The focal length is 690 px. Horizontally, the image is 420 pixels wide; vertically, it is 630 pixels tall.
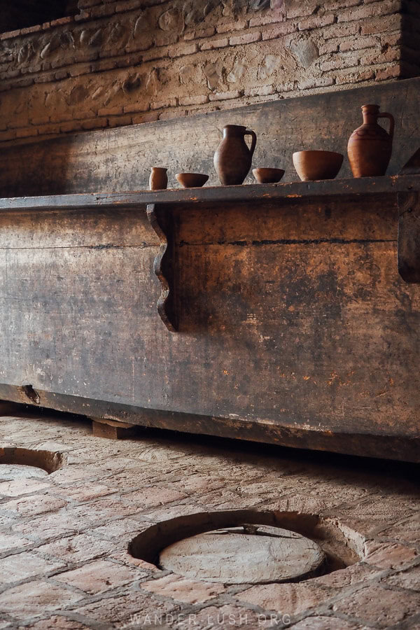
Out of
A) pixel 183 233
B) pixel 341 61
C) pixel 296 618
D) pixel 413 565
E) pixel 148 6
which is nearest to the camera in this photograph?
pixel 296 618

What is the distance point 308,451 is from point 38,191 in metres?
3.08

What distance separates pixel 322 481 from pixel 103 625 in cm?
171

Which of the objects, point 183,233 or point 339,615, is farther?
point 183,233

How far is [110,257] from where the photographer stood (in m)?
4.28

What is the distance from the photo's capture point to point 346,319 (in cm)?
335

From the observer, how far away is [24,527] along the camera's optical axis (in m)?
2.91

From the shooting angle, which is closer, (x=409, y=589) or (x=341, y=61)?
(x=409, y=589)

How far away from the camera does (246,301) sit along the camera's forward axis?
3.70 m

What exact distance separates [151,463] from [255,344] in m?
0.92

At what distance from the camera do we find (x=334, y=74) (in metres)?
4.70

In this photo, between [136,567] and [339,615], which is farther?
[136,567]

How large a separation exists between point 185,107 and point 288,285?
2407 mm

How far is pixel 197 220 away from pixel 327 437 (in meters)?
1.39

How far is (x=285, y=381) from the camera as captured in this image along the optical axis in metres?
3.55

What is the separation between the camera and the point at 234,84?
5.12m

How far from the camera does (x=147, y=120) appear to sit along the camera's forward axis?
18.2 ft

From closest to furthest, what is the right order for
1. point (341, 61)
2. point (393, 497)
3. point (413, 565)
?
point (413, 565) → point (393, 497) → point (341, 61)

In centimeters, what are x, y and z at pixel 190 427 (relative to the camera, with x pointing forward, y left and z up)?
(396, 11, -65)

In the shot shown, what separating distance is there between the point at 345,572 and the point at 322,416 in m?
1.11

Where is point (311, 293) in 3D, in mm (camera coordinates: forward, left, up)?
(3465, -508, 107)

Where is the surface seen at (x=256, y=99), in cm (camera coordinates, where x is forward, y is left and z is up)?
(502, -34, 157)

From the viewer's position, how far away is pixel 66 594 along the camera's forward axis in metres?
2.25
